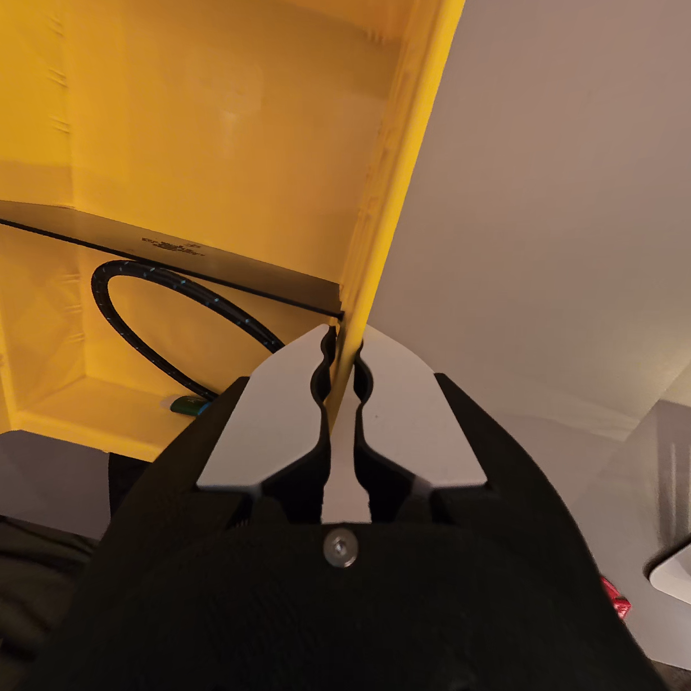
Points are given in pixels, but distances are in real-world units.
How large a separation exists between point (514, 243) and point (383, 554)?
19.8cm

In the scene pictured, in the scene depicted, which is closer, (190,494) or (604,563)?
(190,494)

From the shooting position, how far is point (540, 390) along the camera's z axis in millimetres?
221

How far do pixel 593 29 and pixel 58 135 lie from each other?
299 mm

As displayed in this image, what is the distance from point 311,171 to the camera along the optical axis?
17.6 cm

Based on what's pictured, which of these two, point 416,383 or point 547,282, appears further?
point 547,282

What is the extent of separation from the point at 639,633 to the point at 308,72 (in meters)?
0.675

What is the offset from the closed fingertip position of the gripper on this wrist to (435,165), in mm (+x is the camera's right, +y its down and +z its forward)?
(55, -101, 28)

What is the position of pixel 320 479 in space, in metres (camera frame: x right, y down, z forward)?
(-0.007, 0.036, 0.077)

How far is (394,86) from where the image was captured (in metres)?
0.147

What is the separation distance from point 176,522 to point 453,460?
0.200 feet

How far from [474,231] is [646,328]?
0.457 feet

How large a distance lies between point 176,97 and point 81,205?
9.5 centimetres

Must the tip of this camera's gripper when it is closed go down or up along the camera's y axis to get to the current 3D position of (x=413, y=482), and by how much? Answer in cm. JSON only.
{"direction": "down", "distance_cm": 3.7}

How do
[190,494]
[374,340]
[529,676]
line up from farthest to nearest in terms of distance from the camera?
[374,340] → [190,494] → [529,676]

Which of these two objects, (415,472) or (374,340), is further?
(374,340)

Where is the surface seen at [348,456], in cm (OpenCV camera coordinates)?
(0.3, 9.8, 25.6)

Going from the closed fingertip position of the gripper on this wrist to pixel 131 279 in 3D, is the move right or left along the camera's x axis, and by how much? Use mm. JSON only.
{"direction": "left", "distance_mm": 150}

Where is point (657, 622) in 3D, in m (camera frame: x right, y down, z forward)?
(0.382, 0.339, 0.355)

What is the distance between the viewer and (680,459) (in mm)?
269

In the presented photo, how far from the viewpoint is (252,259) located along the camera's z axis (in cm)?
19.3

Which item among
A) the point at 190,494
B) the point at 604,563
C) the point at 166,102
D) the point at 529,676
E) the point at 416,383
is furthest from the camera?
the point at 604,563

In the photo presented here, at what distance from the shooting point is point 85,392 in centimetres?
22.3

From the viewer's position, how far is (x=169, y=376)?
0.214 metres

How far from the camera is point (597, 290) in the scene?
0.632 feet

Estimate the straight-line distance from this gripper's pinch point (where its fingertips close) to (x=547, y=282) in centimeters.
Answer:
14.8

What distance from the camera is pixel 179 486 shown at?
2.52 inches
